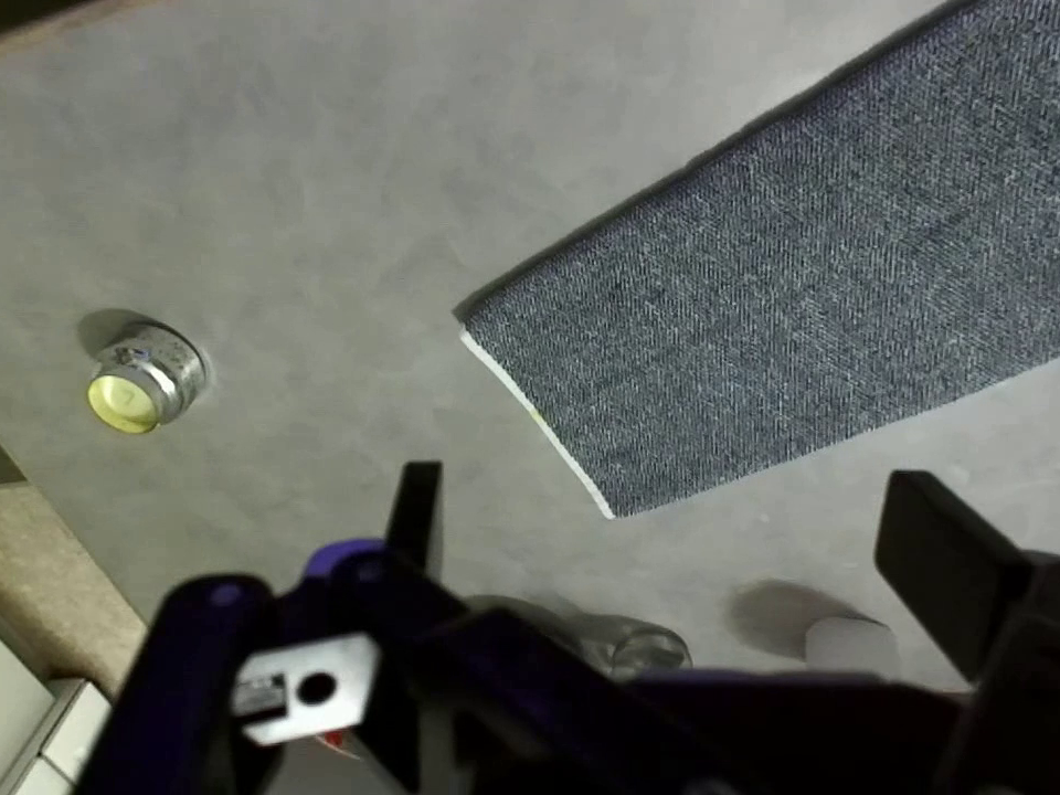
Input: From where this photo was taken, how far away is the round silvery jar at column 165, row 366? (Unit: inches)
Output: 24.5 inches
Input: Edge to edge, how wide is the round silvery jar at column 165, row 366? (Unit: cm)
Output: 9.4 centimeters
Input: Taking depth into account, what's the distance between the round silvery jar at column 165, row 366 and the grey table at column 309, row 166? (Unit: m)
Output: 0.197 meters
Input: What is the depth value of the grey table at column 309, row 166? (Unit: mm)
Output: 558 millimeters
